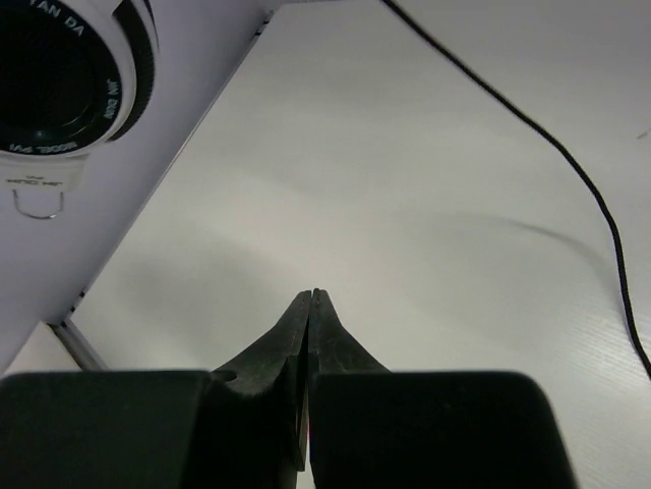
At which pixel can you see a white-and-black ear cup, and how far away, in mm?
(61, 70), 142 mm

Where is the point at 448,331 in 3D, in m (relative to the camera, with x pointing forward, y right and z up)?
(0.368, 0.110, -0.077)

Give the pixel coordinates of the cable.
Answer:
(574,163)

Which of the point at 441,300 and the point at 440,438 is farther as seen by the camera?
the point at 441,300

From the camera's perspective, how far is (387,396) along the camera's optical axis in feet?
0.11

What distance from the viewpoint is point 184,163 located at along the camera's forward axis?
2.290 ft

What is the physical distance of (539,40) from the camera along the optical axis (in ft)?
1.50

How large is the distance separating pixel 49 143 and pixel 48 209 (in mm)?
612

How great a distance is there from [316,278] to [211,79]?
1.731 ft

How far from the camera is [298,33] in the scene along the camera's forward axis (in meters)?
0.70

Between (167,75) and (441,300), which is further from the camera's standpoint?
(167,75)

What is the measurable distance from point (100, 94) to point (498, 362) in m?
0.34

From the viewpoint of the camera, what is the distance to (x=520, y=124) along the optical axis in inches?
16.61

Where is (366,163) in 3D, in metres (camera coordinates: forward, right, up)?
(0.499, 0.048, 0.104)

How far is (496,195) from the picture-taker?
1.318ft

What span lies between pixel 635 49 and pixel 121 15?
0.47 metres

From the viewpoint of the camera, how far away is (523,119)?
422 mm

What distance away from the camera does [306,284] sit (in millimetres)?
465

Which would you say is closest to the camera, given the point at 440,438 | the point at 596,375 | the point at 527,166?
the point at 440,438
